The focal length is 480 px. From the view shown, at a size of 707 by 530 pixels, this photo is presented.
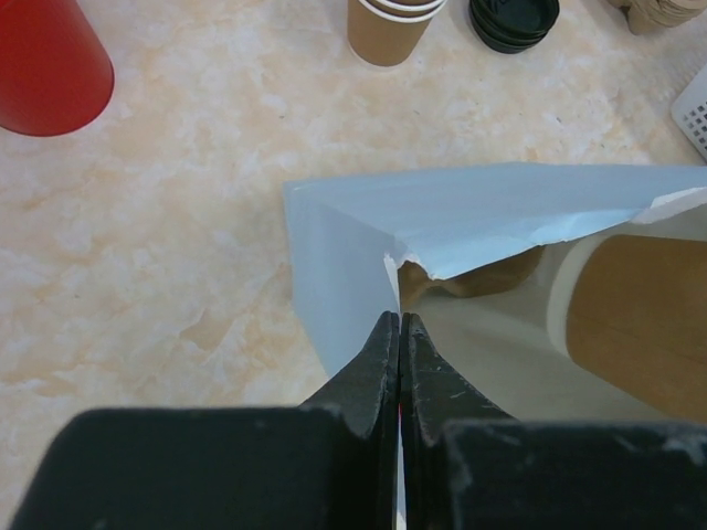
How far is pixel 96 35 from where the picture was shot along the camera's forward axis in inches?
16.00

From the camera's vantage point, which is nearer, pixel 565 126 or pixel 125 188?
pixel 125 188

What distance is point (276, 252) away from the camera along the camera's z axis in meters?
0.420

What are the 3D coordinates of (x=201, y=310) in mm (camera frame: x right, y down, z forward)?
(-122, 37, 402)

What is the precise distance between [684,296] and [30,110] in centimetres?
43.8

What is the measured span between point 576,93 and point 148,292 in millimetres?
468

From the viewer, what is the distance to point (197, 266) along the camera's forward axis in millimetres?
408

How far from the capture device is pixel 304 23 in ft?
1.535

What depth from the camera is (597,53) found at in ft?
1.683

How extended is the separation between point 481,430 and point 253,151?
1.406ft

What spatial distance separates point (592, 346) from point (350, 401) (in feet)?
0.507

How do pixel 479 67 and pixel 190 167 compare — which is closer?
pixel 190 167

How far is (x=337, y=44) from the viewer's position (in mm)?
468

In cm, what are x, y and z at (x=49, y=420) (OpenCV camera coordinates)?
(-22.3, 11.4, 37.2)

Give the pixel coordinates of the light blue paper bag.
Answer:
[368,232]

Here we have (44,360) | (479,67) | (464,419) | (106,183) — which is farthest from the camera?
(479,67)

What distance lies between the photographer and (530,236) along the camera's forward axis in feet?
0.434

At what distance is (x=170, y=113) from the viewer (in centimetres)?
43.2
